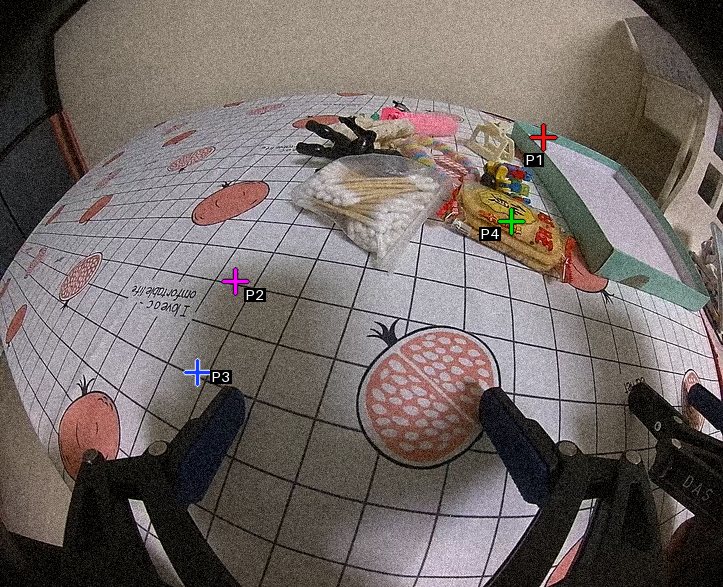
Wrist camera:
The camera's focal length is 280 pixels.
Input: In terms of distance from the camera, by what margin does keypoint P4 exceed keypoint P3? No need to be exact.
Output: about 0.03 m
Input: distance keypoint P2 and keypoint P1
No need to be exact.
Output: about 0.46 m
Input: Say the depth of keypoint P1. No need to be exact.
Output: about 0.29 m
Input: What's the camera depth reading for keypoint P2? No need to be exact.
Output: about 0.15 m
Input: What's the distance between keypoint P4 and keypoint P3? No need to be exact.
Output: about 0.20 m
